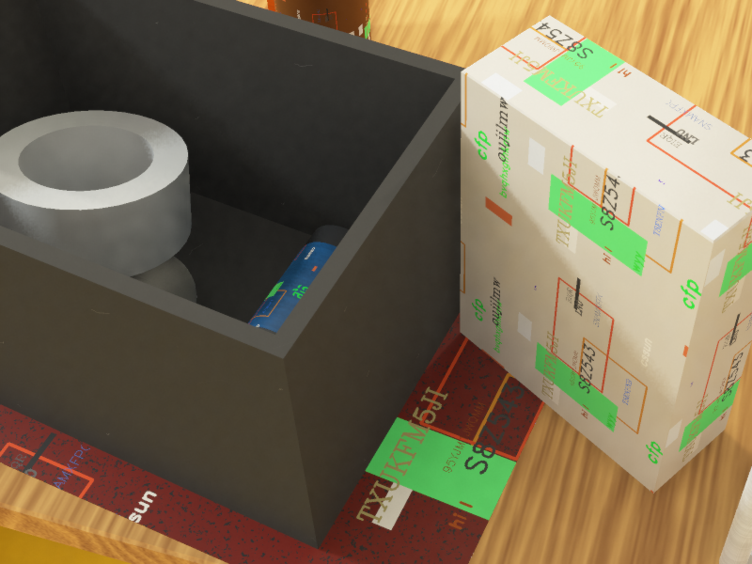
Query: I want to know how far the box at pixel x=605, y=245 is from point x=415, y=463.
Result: About 0.183 m.
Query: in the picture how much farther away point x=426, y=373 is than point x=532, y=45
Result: About 0.129 m.
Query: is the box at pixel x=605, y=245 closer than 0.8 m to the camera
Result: Yes.
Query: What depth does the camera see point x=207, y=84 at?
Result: About 0.728 m.
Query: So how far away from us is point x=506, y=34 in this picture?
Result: About 0.913 m.
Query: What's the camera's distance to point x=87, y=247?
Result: About 0.674 m.
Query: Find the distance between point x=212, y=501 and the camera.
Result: About 0.672 m.
